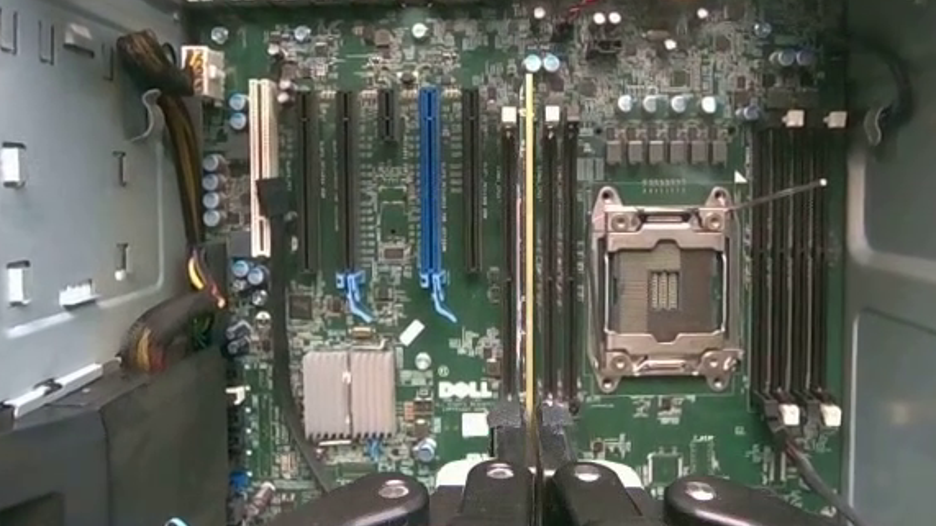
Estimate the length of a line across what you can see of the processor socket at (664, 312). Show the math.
Actual span ≈ 8.4 cm
Edges: (664, 207), (664, 376)
Span in pixels = 376 - 207 = 169 px
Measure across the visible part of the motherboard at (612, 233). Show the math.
Actual span ≈ 31.2 cm
Edges: (219, 237), (841, 232)
Span in pixels = sqrt((841 - 219)^2 + (237 - 232)^2) = 622 px
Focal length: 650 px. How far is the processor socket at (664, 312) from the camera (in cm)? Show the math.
Distance = focal length * actual span / span in pixels = 650 * 8.4 / 169 = 32.3 cm
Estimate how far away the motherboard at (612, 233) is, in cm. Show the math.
Distance = focal length * actual span / span in pixels = 650 * 31.2 / 622 = 32.6 cm
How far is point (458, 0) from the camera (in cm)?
31.4
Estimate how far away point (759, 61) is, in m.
0.319
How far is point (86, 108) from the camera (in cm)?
24.1
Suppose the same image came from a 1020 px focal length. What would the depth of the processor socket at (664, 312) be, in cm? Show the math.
Distance = focal length * actual span / span in pixels = 1020 * 8.4 / 169 = 50.7 cm
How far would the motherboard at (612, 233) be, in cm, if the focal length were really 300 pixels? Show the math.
Distance = focal length * actual span / span in pixels = 300 * 31.2 / 622 = 15.0 cm
